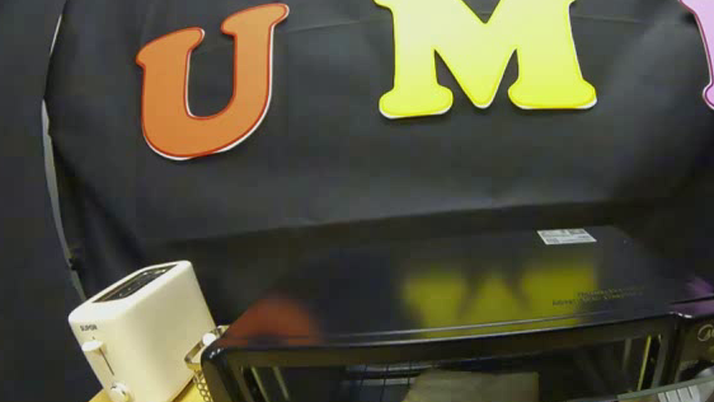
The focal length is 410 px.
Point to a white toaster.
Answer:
(139,332)

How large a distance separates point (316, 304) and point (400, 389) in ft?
0.51

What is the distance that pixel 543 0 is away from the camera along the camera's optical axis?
544 mm

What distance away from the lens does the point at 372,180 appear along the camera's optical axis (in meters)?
0.59

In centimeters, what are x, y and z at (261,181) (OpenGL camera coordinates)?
(-15.0, 3.9, -62.1)

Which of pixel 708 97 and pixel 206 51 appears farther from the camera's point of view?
pixel 206 51

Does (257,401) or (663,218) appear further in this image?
(663,218)

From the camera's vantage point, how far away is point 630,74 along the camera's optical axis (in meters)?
0.51

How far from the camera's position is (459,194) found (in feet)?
1.86

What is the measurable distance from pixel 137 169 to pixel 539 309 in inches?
27.66

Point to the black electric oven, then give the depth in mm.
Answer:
(471, 300), 221 mm

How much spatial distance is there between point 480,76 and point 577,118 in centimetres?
16.1

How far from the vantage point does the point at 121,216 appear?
675 mm

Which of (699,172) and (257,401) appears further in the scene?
(699,172)

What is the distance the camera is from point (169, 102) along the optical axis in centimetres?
65.1

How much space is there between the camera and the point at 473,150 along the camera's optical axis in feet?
1.85

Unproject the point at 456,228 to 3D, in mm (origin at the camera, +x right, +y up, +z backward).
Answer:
(143, -44, -569)

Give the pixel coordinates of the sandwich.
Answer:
[465, 395]

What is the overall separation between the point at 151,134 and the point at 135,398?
0.48m

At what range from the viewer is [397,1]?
58.6 centimetres
